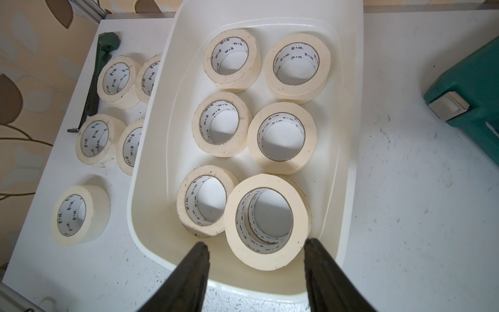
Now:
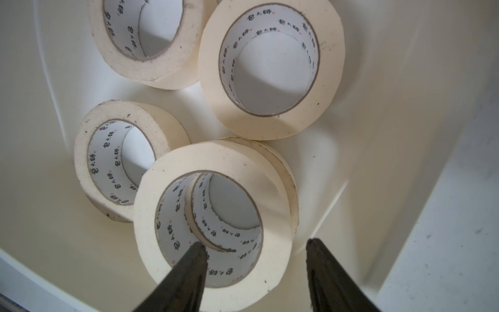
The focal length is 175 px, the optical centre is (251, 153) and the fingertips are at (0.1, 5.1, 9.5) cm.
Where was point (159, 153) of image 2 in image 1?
[228, 189]
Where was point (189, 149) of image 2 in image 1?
[250, 178]
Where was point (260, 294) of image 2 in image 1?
[297, 250]
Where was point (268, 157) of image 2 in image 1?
[289, 181]
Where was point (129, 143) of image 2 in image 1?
[202, 192]
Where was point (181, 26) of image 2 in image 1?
[238, 127]
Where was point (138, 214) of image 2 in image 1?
[226, 216]
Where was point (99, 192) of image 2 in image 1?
[190, 220]
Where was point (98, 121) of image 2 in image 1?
[193, 178]
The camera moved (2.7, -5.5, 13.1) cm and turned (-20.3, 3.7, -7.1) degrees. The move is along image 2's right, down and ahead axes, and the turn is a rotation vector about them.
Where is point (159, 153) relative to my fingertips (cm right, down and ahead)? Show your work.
Same point in image 1: (228, 189)
Lens distortion: small
With the camera's turn undone = (228, 189) rotated by (20.3, -3.7, 7.1) degrees = (216, 123)
Disparity in x = 216 - 159 = 57 px
Pixels from centre = 216 - 251 = -35 px
Depth = (focal length · move right - pixels from centre · move ahead) / disparity = (175 · 2.7 - (-35) · 13.1) / 57 = (472.5 - (-458.5)) / 57 = 931 / 57 = 16.3 cm
Right of the camera = (x - centre x) · depth / focal length = (159 - 251) · 16.3 / 175 = -8.6 cm
Down from the camera = (y - centre y) · depth / focal length = (153 - 153) · 16.3 / 175 = 0.0 cm
From the fingertips = (right, down, depth) - fingertips = (-8.6, 0.0, 16.3) - (0.1, 5.1, 9.5) = (-8.7, -5.1, 6.8) cm
Between the fingers? no
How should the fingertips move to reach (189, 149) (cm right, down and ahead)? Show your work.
Same point in image 1: (250, 178)
Lens distortion: small
With the camera's turn undone = (250, 178) rotated by (20.3, -3.7, 7.1) degrees = (239, 114)
Disparity in x = 239 - 189 = 50 px
Pixels from centre = 239 - 251 = -12 px
Depth = (focal length · move right - pixels from centre · move ahead) / disparity = (175 · 2.7 - (-12) · 13.1) / 50 = (472.5 - (-157.2)) / 50 = 629.7 / 50 = 12.6 cm
Right of the camera = (x - centre x) · depth / focal length = (189 - 251) · 12.6 / 175 = -4.5 cm
Down from the camera = (y - centre y) · depth / focal length = (149 - 153) · 12.6 / 175 = -0.3 cm
From the fingertips = (right, down, depth) - fingertips = (-4.5, -0.3, 12.6) - (0.1, 5.1, 9.5) = (-4.6, -5.4, 3.1) cm
Between the fingers? no
